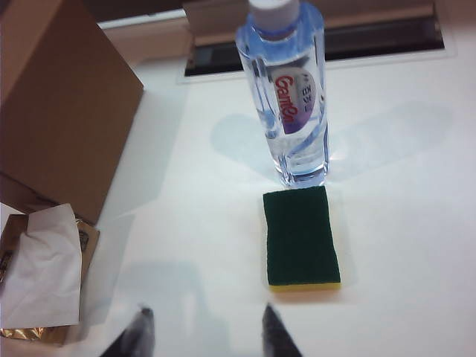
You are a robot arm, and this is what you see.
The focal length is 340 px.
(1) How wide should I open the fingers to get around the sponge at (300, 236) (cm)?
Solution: Approx. 6.7 cm
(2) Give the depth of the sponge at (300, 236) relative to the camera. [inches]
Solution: Approx. 13.6 in
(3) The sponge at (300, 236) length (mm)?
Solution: Approx. 103 mm
